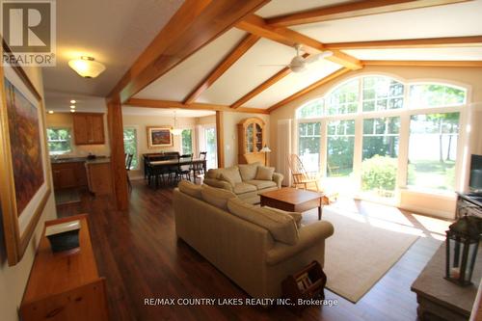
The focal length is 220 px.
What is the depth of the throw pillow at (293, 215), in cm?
213.1
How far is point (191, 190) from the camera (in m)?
2.985
